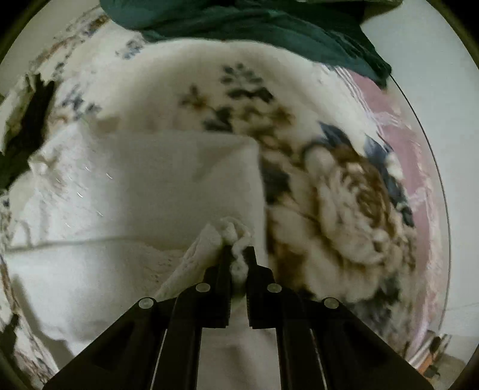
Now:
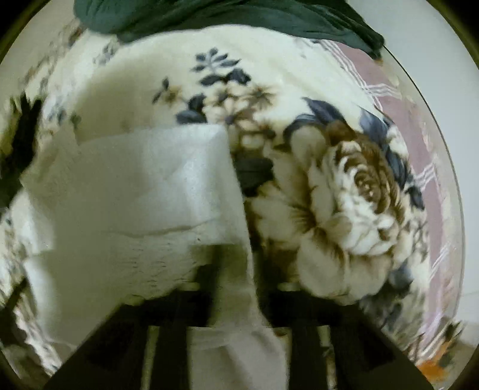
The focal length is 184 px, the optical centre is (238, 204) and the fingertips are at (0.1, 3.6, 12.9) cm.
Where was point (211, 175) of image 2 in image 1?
[238, 182]
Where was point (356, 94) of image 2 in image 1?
[363, 121]
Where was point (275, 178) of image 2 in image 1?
[290, 190]
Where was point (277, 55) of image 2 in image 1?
[298, 79]
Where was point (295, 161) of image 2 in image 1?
[307, 177]
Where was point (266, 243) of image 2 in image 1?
[280, 247]
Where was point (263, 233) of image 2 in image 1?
[278, 237]
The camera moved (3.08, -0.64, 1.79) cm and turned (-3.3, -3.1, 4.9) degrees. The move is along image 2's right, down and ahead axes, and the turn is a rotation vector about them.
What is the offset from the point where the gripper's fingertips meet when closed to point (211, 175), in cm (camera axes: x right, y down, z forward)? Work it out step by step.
Match in image 1: (238, 182)
Lens distortion: small
With the camera's turn undone = (238, 182) rotated by (3.3, 3.1, -4.9) degrees = (246, 171)
Disparity in x = 246 − 211 = 35 px
Pixels from centre = 246 − 238 = 8 px
Depth = (focal length × move right − pixels from centre × move ahead) / disparity = (184 × 3.08 − 8 × 1.79) / 35 = (566.72 − 14.32) / 35 = 552.4 / 35 = 15.8 cm
Right of the camera = (x − centre x) × depth / focal length = (211 − 238) × 15.8 / 184 = -2.3 cm
Down from the camera = (y − centre y) × depth / focal length = (175 − 204) × 15.8 / 184 = -2.5 cm
Offset = (right, down, depth) − fingertips = (-2.3, -2.5, 15.8) − (0.1, 3.6, 12.9) = (-2.4, -6.1, 2.9) cm
Is that point where the fingertips would close? no
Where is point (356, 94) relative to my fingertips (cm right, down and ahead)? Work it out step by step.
Match in image 1: (363, 121)
Lens distortion: large, but it has little effect on this depth
With the camera's turn undone = (363, 121) rotated by (3.3, 3.1, -4.9) degrees = (374, 93)
Disparity in x = 374 − 356 = 18 px
Pixels from centre = 374 − 238 = 136 px
Depth = (focal length × move right − pixels from centre × move ahead) / disparity = (184 × 3.08 − 136 × 1.79) / 18 = (566.72 − 243.44) / 18 = 323.28 / 18 = 18.0 cm
Right of the camera ≈ 16.3 cm
Down from the camera ≈ -15.3 cm
Offset = (right, down, depth) − fingertips = (16.3, -15.3, 18.0) − (0.1, 3.6, 12.9) = (16.2, -18.9, 5.1) cm
Is that point where the fingertips would close? no
